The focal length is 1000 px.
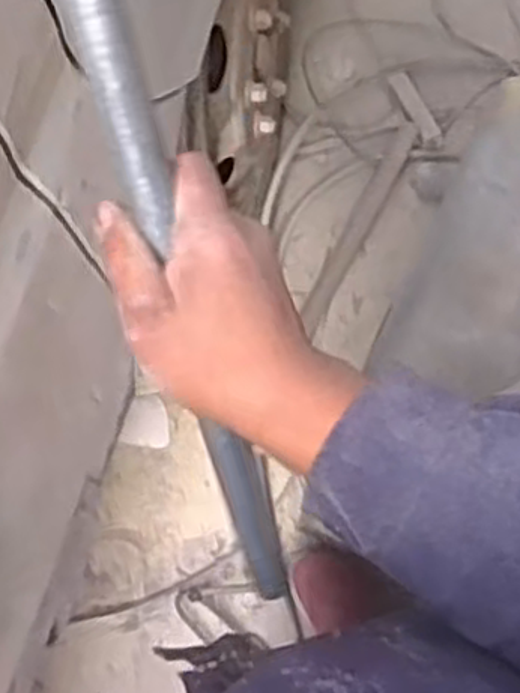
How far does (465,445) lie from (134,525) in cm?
115.4

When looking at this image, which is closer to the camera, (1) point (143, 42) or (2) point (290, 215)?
(1) point (143, 42)

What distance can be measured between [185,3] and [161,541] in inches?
37.30

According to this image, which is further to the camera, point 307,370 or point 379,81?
point 379,81

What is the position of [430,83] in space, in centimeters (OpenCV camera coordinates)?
(28.4, -43.7, 163.0)

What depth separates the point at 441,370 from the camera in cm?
123.9

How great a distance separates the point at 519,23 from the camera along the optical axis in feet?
5.629

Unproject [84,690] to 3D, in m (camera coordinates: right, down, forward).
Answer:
(-0.252, 0.492, 1.495)

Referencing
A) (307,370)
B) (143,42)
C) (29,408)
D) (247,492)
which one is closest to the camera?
(307,370)

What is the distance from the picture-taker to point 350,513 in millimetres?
486

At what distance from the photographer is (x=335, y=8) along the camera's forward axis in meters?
1.744

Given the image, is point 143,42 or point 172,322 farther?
point 143,42

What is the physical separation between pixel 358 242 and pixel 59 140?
1.073 metres

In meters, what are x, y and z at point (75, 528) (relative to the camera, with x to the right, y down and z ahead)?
(-0.173, 0.169, 0.961)

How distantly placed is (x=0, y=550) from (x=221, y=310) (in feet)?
1.164

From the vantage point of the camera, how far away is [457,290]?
126.6cm

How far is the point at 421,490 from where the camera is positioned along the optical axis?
46.8 centimetres

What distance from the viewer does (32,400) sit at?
698mm

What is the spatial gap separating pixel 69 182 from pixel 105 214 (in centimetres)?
17.7

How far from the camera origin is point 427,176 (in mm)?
1576

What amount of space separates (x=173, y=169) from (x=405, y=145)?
1.161m

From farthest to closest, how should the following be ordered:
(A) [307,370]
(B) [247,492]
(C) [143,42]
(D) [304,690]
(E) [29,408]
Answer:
(C) [143,42], (E) [29,408], (B) [247,492], (A) [307,370], (D) [304,690]

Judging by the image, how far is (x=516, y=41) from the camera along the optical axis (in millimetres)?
1707
